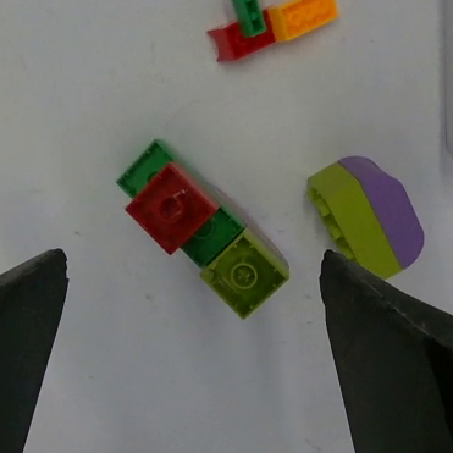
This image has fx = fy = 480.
The Euclidean distance from the small red plastic brick near (172, 206) to the green brick near (246, 274) measures 0.049 m.
Judging by eye, the small red plastic brick near (172, 206) is 0.229 m from the camera.
Side to side, the width of the green brick near (246, 274) is about 0.034 m.
The width across the small red plastic brick near (172, 206) works out to 0.032 m.
Along the camera's viewing axis, the green brick near (246, 274) is 0.238 m out.
